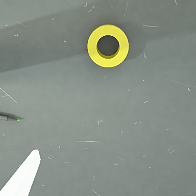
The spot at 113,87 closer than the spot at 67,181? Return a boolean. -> true
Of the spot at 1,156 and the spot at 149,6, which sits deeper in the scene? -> spot at 1,156
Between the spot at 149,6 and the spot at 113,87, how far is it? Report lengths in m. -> 0.127
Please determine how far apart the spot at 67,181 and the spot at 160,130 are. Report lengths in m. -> 0.226
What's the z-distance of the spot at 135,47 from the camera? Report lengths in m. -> 0.266
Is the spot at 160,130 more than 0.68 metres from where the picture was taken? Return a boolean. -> false
